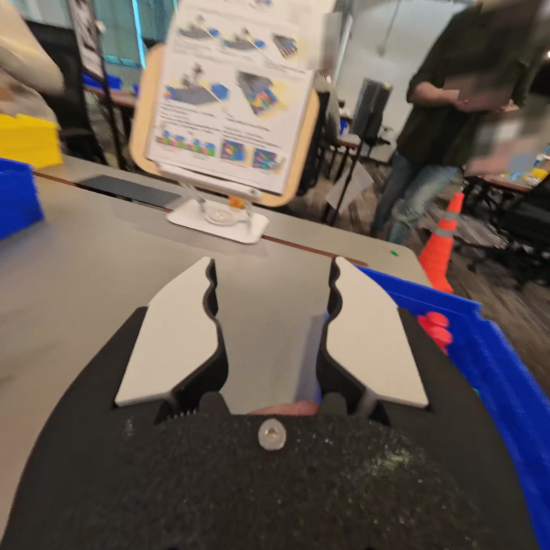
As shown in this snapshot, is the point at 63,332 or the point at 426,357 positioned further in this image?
the point at 63,332

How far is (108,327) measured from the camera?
312mm

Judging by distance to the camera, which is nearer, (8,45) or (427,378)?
(427,378)

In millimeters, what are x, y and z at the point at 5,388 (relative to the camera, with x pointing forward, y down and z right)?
(238, 117, -278)

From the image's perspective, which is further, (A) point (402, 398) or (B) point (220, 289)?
(B) point (220, 289)

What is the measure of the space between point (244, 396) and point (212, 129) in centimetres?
46.6

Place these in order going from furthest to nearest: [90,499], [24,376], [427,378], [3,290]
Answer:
[3,290], [24,376], [427,378], [90,499]

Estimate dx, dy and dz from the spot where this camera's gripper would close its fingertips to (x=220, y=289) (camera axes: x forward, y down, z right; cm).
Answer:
(26.6, 3.5, -9.6)

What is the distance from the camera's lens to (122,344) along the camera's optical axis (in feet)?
0.24

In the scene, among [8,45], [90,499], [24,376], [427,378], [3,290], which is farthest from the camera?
[8,45]

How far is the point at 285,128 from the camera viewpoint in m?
0.44

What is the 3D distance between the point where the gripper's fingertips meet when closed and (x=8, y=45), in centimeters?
133.9

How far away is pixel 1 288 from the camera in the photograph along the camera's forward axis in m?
0.33

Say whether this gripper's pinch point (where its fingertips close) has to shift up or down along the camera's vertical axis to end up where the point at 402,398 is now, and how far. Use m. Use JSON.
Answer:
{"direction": "down", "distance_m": 0.041}

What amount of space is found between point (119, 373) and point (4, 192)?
0.54 m

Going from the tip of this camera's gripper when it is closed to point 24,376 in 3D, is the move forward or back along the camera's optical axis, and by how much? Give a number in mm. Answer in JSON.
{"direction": "forward", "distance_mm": 106}

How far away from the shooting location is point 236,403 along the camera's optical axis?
10.54 inches

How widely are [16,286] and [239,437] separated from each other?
0.47 m

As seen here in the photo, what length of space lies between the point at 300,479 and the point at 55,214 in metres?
0.67

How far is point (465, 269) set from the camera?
228.8cm

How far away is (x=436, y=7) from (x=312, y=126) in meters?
6.52

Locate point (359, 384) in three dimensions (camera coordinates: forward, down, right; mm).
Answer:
(63, 30, 23)

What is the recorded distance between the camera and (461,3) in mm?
3952

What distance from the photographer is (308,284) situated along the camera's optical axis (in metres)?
0.47

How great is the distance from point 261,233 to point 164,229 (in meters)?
0.23

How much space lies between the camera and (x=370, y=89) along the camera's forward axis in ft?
5.02

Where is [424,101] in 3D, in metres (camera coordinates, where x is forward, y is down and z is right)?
(1.337, -1.005, 0.867)
